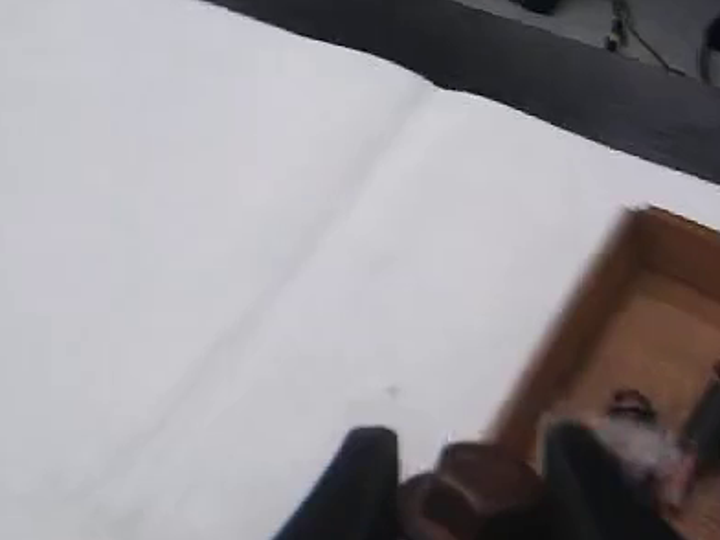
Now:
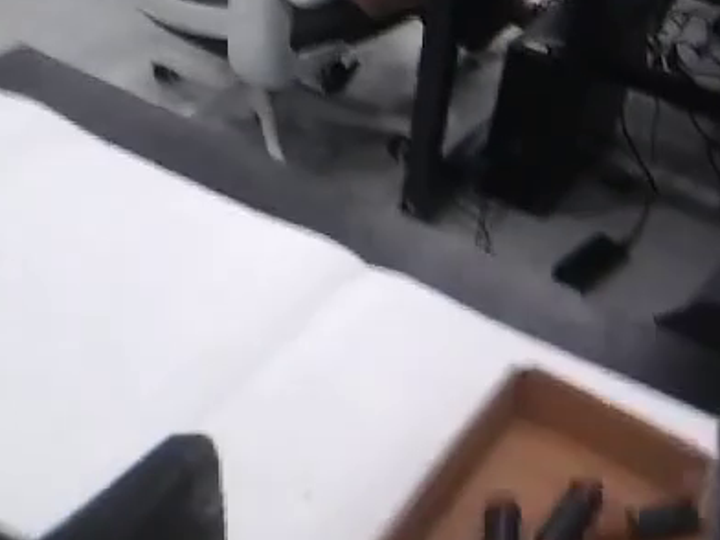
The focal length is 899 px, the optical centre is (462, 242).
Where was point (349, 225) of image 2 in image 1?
[415, 38]
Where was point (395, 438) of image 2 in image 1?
[486, 319]
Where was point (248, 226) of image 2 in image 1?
[291, 59]
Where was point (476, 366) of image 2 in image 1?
[586, 211]
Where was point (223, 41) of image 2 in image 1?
out of view
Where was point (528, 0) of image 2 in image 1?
out of view
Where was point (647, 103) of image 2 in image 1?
out of view
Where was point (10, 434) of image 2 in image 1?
[35, 358]
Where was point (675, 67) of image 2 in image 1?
out of view
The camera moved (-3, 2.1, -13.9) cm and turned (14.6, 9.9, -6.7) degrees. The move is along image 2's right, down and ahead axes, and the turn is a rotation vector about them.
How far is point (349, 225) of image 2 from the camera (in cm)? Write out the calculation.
In image 1: (415, 38)
Lens distortion: small
Corrected for the turn = (415, 38) rotated by (-14.6, -9.9, 6.7) degrees = (270, 255)
Shift in x = 270 - 349 = -79 px
Pixels from centre = 270 - 462 = -192 px
Depth = (focal length · move right - pixels from centre · move ahead) / shift = (899 · (-3) - (-192) · (-13.9)) / (-79) = (-2697 - 2668.8) / (-79) = -5365.8 / (-79) = 67.9 cm
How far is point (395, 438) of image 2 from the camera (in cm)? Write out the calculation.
In image 1: (486, 319)
Lens distortion: small
Corrected for the turn = (486, 319) rotated by (-14.6, -9.9, 6.7) degrees = (302, 556)
Shift in y = 556 - 438 = 118 px
Pixels from centre = 556 - 242 = 314 px
Depth = (focal length · move down - pixels from centre · move ahead) / shift = (899 · 2.1 - 314 · (-13.9)) / 118 = (1887.9 - (-4364.6)) / 118 = 6252.5 / 118 = 53.0 cm
